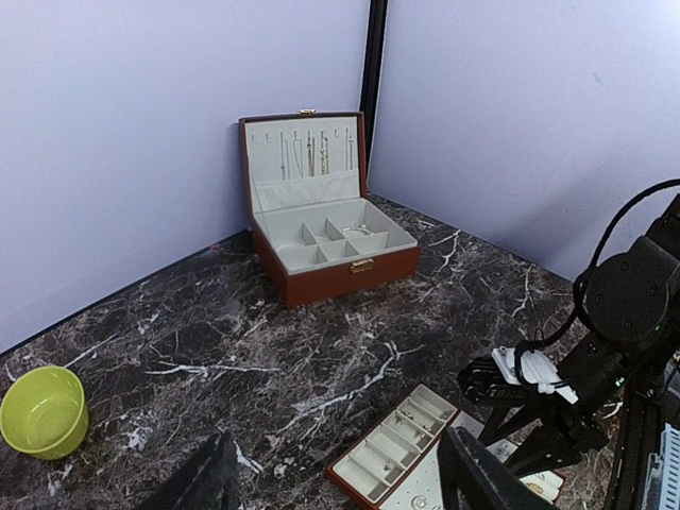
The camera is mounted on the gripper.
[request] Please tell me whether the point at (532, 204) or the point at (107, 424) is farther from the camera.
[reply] Looks like the point at (532, 204).
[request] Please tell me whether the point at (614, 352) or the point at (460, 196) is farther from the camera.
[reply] Looks like the point at (460, 196).
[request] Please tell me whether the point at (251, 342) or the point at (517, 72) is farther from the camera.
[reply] Looks like the point at (517, 72).
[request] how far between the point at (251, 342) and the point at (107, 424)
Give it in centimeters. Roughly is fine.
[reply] approx 21cm
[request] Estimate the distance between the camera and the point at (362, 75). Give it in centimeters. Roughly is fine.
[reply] About 80cm.
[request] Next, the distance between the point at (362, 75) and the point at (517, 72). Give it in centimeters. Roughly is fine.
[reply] Looks like 37cm.
